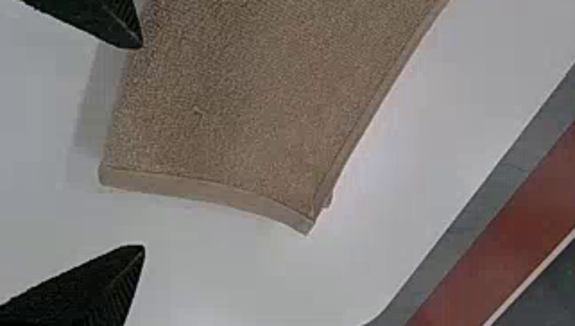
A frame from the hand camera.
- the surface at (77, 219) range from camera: 10.0 inches.
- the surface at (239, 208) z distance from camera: 11.2 inches.
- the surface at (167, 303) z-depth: 12.8 inches.
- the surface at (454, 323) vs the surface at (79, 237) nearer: The surface at (79, 237).
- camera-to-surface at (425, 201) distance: 14.2 inches.
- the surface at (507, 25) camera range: 11.0 inches.
